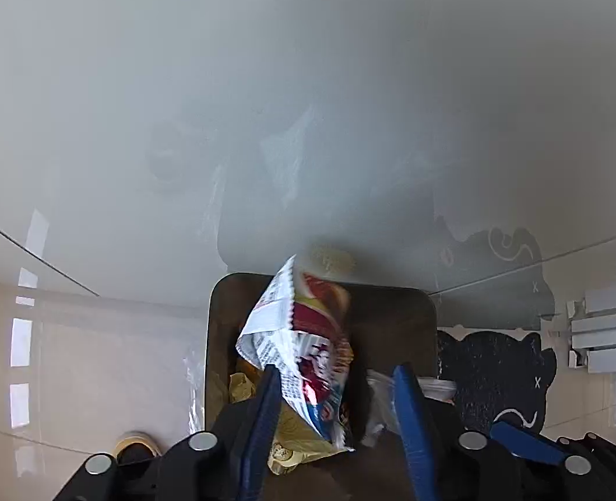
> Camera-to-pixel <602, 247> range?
16.9 centimeters
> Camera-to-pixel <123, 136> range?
10.5 centimeters
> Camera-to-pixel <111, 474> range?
6.2 centimeters
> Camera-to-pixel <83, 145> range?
10.8 centimeters
